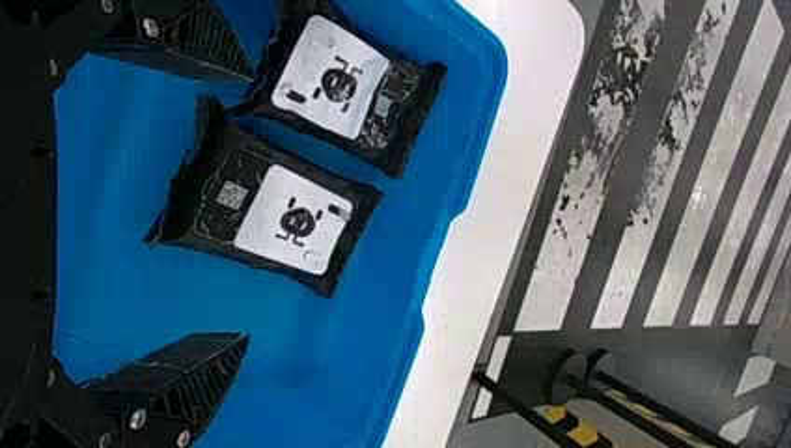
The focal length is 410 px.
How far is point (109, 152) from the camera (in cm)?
21.7
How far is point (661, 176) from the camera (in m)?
2.316
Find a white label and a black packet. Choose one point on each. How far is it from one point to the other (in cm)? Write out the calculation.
White label: pixel (336, 70), depth ~ 23.9 cm
Black packet: pixel (262, 210), depth ~ 24.0 cm
Gap across the image ~ 9.4 cm
Depth gap = 24.0 - 23.9 = 0.1 cm
Total distance = sqrt(gap across the image**2 + depth gap**2) = sqrt(9.4**2 + 0.1**2) = 9.4 cm
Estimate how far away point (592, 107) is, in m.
1.763
